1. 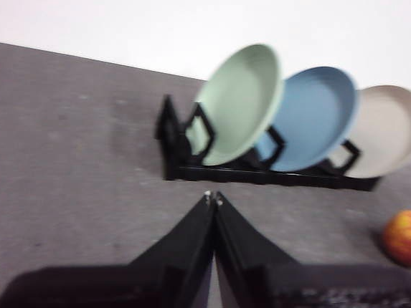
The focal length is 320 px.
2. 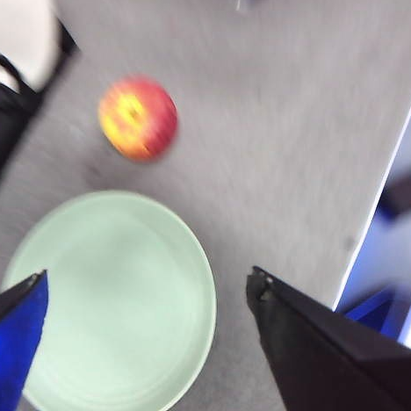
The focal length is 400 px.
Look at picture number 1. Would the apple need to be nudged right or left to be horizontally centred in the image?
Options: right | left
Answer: left
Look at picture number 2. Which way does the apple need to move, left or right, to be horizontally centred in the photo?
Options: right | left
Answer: right
